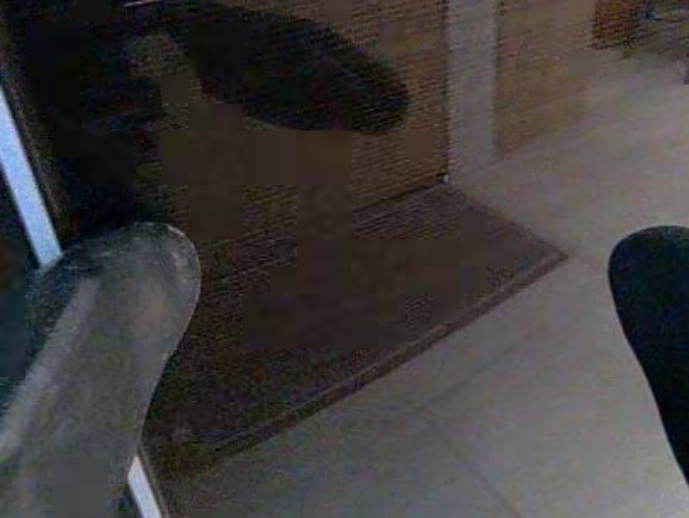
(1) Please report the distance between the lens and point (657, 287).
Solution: Depth: 90 millimeters.
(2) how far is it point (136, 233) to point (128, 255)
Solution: The distance is about 9 millimeters.
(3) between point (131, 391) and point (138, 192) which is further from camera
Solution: Point (138, 192).
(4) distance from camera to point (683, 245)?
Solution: Its depth is about 91 millimeters.
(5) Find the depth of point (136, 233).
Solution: Around 90 millimeters.
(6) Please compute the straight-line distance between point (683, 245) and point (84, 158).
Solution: Roughly 83 millimeters.
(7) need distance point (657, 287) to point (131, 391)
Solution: Roughly 67 millimeters.
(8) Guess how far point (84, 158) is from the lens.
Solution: I'd say 96 millimeters.
